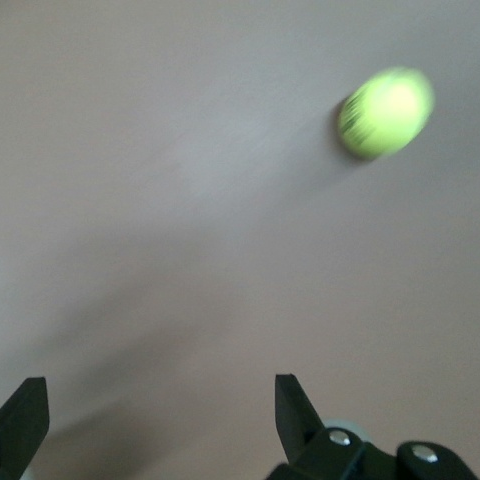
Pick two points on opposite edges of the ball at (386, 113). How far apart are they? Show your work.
Physical size ≈ 6.7 cm
Edge pixels: (362, 85), (409, 141)
Apparent size = √((409 - 362)² + (141 - 85)²) = 73 px
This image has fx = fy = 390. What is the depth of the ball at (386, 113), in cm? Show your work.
Depth = focal length × physical size / apparent size = 390 × 6.7 / 73 = 35.8 cm
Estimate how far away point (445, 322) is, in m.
0.415
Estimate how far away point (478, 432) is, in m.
0.430
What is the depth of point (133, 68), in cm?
37.1
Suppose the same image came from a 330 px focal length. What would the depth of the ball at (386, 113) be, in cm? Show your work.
Depth = focal length × physical size / apparent size = 330 × 6.7 / 73 = 30.3 cm
